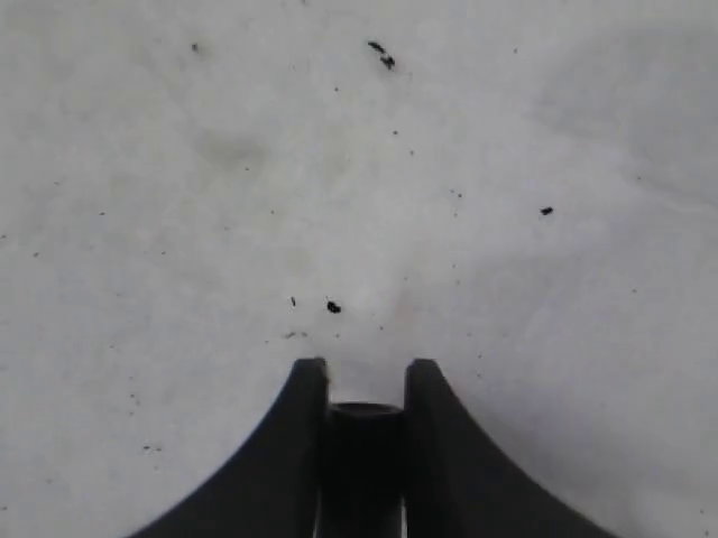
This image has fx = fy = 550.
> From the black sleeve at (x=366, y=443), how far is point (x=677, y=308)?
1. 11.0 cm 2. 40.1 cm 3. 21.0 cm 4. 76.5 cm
1
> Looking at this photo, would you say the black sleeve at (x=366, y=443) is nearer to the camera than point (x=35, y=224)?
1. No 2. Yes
2
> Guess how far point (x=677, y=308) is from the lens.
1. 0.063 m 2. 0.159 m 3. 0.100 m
2
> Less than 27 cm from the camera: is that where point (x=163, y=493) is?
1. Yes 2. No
1
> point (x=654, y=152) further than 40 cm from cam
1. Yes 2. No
2
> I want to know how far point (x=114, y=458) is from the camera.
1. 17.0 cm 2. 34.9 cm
1
